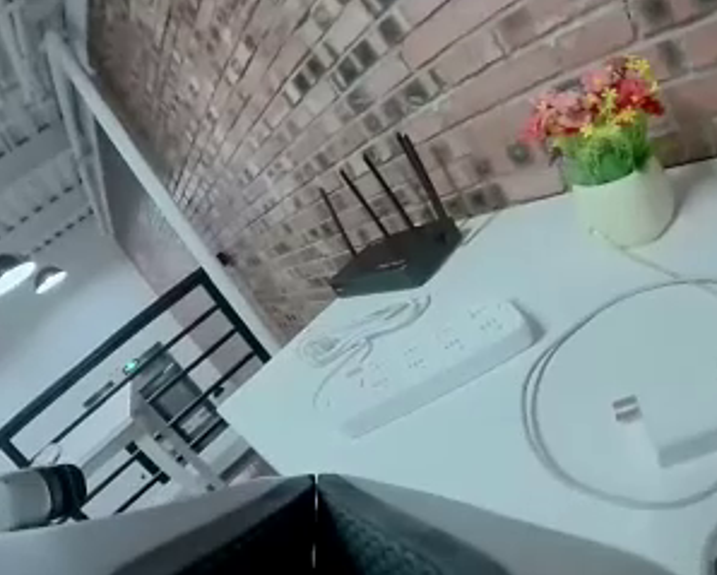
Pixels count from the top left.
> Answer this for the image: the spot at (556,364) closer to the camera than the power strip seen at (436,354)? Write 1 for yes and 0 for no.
1
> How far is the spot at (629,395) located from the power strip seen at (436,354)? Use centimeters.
The distance from the spot at (629,395) to the power strip seen at (436,354) is 17.7 cm.
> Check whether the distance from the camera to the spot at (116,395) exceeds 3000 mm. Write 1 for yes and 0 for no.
0
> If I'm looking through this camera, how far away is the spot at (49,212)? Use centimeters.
Relative to the camera, the spot at (49,212) sits at a depth of 337.0 cm.
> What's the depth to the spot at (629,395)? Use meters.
The spot at (629,395) appears at a camera distance of 0.223 m.
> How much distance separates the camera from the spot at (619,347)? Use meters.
In this image, the depth of the spot at (619,347) is roughly 0.263 m.
